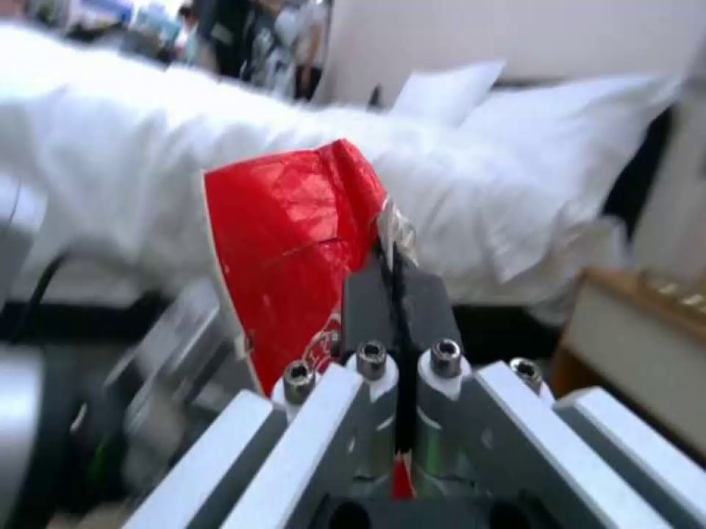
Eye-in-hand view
**Straight-line distance, the spot at (409, 282) to the white bed at (132, 169)?
[a] 910 millimeters
[b] 372 millimeters
[c] 581 millimeters**
c

**Compute the norm of the vector from the packet at (290, 242) to the spot at (456, 256).
[a] 486 millimeters
[b] 706 millimeters**
b

**Based on this photo, what's the distance between the spot at (276, 254) and the spot at (568, 380)?
[a] 2228 millimeters
[b] 1084 millimeters**
b

